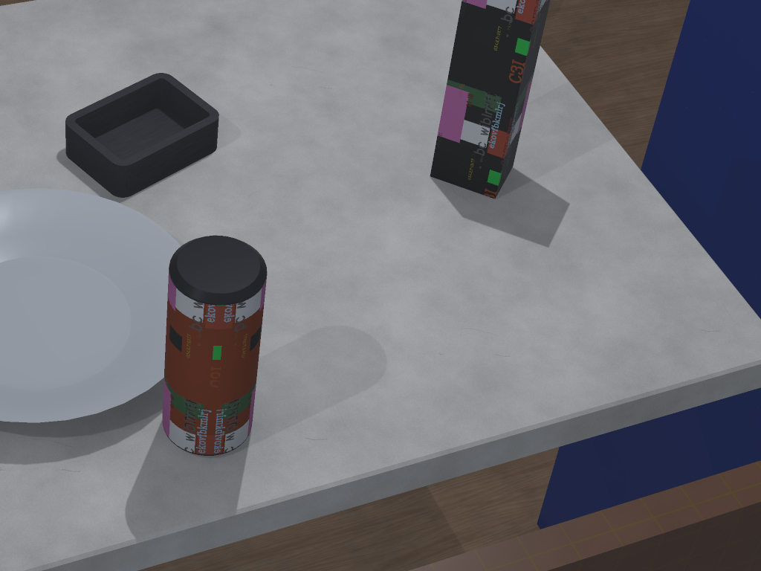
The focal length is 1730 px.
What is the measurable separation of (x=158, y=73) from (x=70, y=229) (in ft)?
0.51

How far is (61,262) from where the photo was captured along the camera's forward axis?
43.55 inches

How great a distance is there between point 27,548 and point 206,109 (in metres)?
0.37

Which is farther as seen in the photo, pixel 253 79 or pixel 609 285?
pixel 253 79

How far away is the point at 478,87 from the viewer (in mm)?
1148

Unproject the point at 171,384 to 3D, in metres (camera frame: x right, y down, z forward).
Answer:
(-0.118, 0.056, 0.981)

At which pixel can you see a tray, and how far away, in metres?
(141, 134), 1.205 metres

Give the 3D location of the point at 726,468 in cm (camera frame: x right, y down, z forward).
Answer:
(35.3, 18.7, 176.6)

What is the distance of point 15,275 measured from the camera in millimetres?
1093

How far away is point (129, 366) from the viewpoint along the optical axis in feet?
3.42

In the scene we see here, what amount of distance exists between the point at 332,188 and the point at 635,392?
25.7 centimetres

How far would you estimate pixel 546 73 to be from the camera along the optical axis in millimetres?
1316

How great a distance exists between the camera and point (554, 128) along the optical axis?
1269 mm

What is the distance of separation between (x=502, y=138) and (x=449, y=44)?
0.18 meters

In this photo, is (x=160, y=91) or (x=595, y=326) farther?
(x=160, y=91)

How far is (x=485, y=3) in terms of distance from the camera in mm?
1104

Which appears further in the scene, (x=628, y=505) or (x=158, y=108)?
(x=158, y=108)

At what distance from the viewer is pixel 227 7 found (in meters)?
1.33
